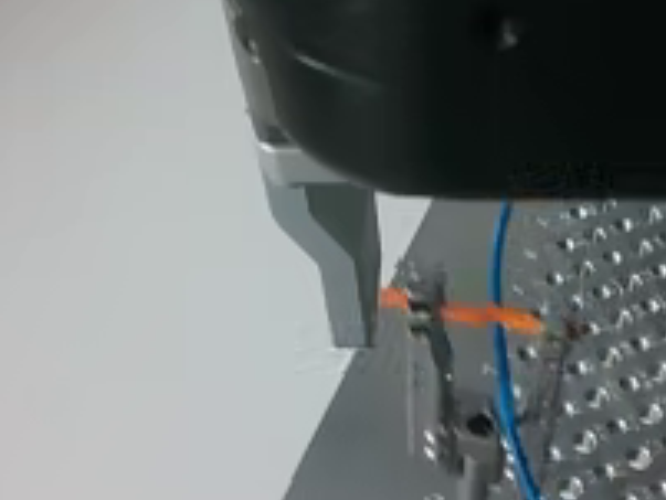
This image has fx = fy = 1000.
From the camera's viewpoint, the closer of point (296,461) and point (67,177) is point (296,461).
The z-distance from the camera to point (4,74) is 55.7 centimetres.
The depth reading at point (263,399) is 40.1 centimetres.
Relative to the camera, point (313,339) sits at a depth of 41.9 centimetres.
